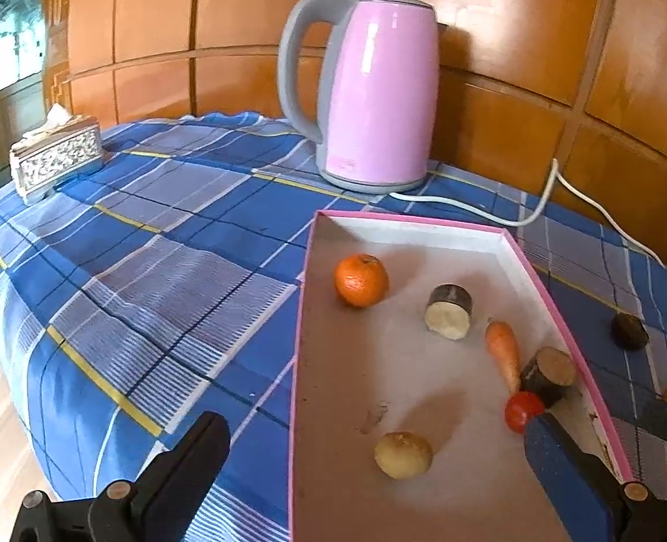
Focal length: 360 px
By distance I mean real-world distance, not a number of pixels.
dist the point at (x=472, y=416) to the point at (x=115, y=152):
73 cm
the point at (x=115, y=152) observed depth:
58 cm
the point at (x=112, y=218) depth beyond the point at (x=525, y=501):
23 cm
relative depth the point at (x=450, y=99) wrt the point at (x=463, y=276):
19 cm
